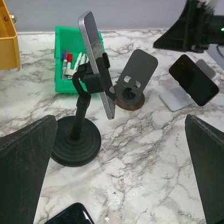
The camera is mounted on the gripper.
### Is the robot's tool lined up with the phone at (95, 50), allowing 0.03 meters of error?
Nope.

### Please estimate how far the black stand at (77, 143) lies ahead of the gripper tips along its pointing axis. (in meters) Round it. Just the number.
0.12

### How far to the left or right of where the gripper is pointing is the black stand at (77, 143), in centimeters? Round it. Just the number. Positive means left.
10

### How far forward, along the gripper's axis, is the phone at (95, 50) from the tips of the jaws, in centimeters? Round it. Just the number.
14

